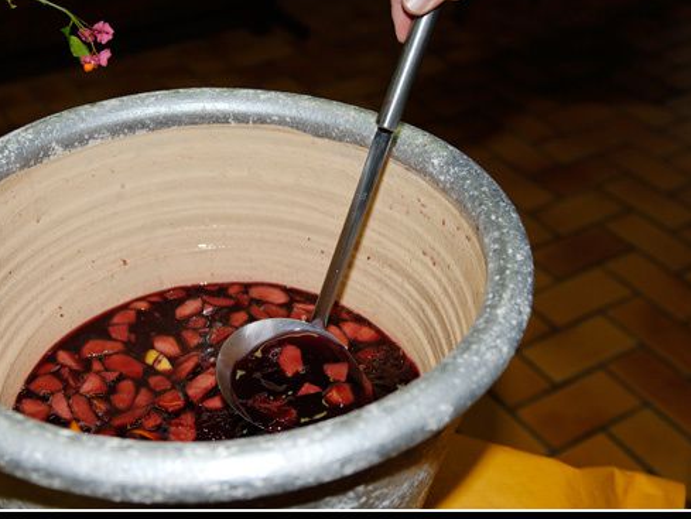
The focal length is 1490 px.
Input: Find the distance between the metal ladle at (344, 245) and the camera. Answer in inches. Number only.
Output: 46.2
